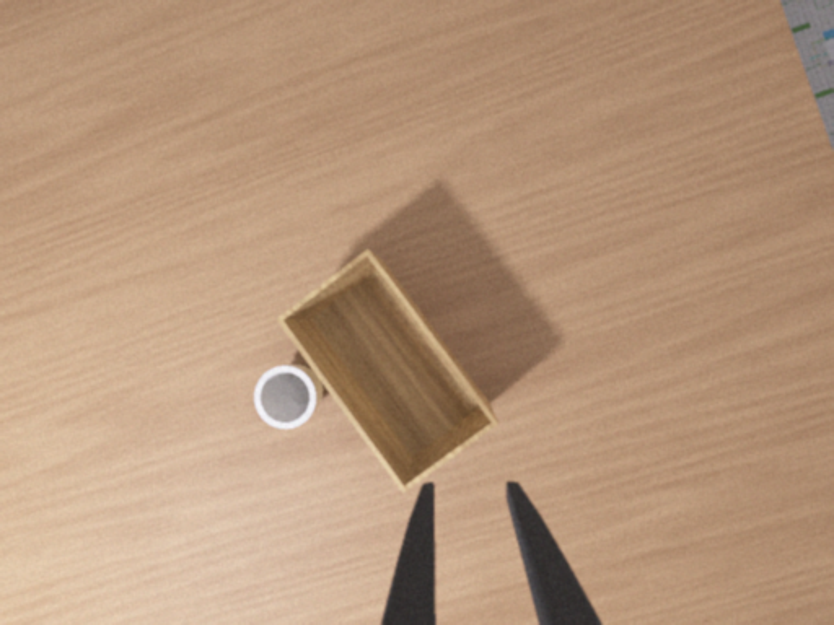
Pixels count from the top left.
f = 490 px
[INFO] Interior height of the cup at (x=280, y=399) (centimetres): 4.2 cm
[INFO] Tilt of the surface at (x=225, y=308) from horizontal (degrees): 0°
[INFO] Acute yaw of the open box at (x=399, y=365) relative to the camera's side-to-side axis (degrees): 53°
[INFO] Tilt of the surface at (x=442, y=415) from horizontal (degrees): 0°
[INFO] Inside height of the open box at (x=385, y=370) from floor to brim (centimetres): 6.8 cm
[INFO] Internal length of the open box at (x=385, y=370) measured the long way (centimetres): 13.7 cm
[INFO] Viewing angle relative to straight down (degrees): 4°
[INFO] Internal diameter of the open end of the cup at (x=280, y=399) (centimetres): 3.7 cm
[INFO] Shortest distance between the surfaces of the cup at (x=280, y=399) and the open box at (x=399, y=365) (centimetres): 1.4 cm
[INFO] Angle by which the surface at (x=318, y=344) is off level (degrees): 89°
